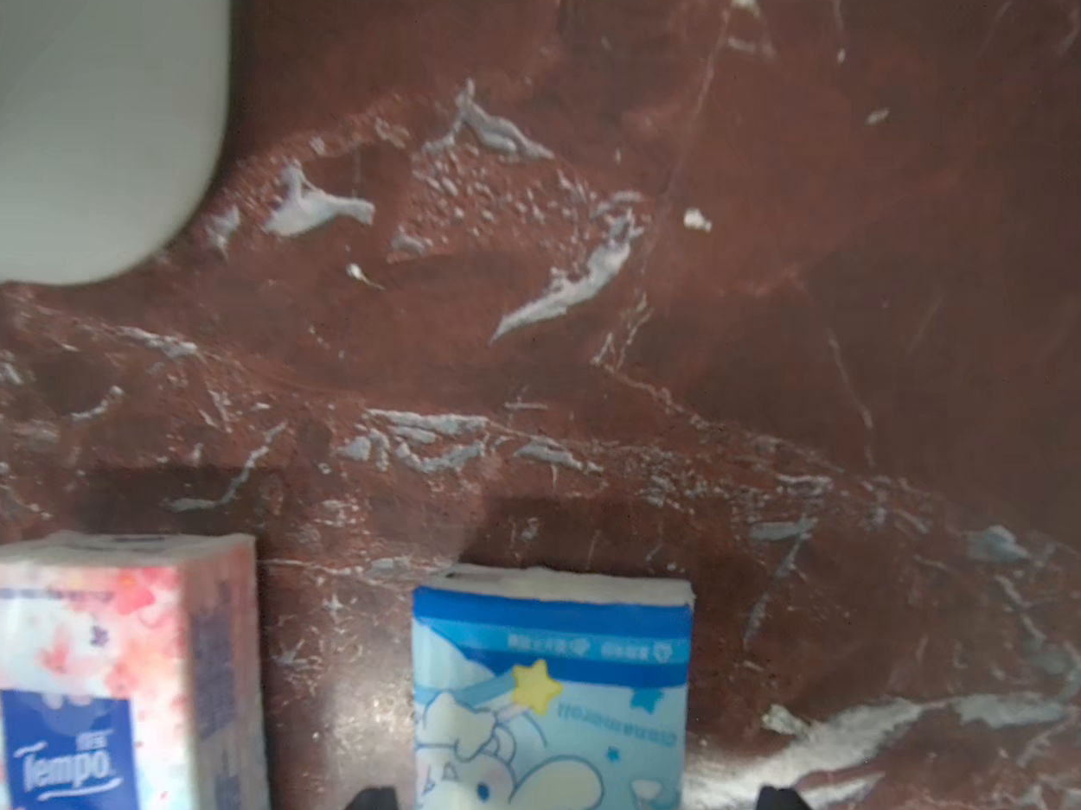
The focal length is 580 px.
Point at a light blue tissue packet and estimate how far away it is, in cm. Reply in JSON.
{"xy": [549, 685], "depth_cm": 10.6}
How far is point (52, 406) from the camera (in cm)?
14.7
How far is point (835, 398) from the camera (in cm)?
11.9
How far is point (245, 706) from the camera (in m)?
0.136
